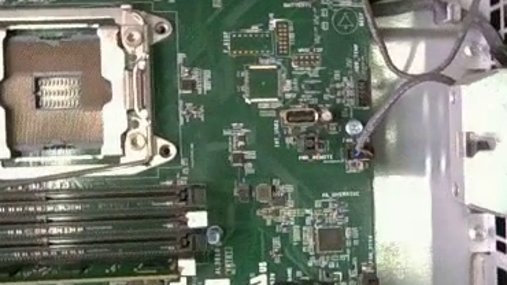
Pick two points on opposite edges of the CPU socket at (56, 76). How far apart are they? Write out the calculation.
Real size: about 7.4 cm
Edge pixels: (54, 9), (59, 172)
Apparent size = sqrt((59 - 54)^2 + (172 - 9)^2) = 163 px
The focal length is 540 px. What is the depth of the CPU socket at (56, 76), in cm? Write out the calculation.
Distance = focal length * real size / apparent size = 540 * 7.4 / 163 = 24.5 cm
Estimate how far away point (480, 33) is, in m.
0.273
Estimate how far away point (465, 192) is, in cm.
17.8
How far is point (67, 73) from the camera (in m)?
0.243
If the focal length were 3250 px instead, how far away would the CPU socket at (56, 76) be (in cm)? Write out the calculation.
Distance = focal length * real size / apparent size = 3250 * 7.4 / 163 = 147.5 cm
